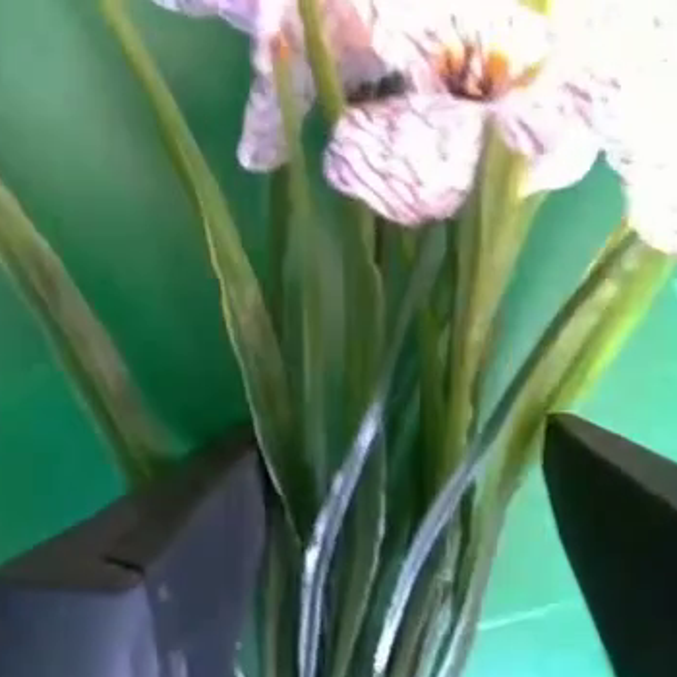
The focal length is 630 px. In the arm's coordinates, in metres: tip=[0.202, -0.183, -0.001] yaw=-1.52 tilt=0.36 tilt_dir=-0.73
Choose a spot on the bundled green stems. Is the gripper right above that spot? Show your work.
Bundled green stems: pixel (362, 486)
Where the gripper would land: (399, 449)
Offset right in the image ≈ -0.009 m
Offset up in the image ≈ -0.004 m
Image right, in the arm's axes = (cos(yaw), sin(yaw)) = (cos(-1.52), sin(-1.52)) = (0.051, -0.999)
Image up, in the arm's axes = (-sin(yaw), cos(yaw)) = (0.999, 0.051)
Move = offset right × image right + offset up × image up = -0.009 × (0.051, -0.999) + (-0.004) × (0.999, 0.051) = (-0.004, 0.009) m
New position = tip + move = (0.202, -0.183) + (-0.004, 0.009) = (0.198, -0.174) m
Distance to move = √((-0.004)² + 0.009²) = 0.010 m
Lined up (within 0.02 m)? 0.010 < 0.02, so yes
